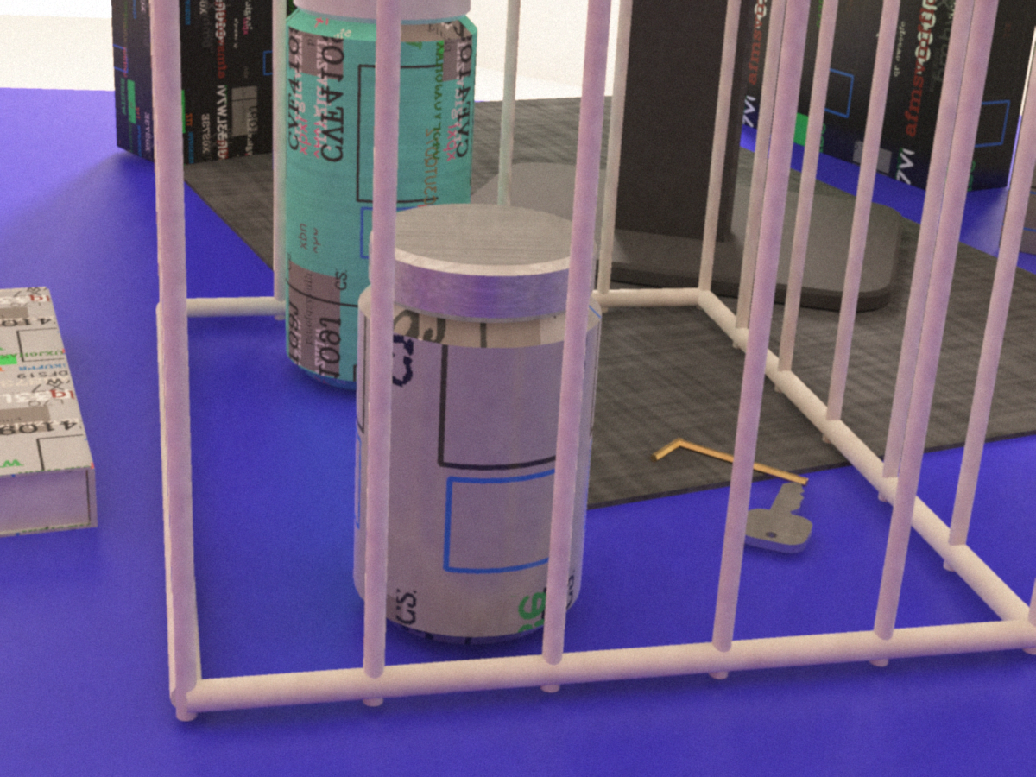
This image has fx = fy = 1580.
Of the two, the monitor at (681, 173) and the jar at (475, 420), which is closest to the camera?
The jar

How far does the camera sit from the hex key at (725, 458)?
~0.55 m

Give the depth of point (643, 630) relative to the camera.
~0.45 m

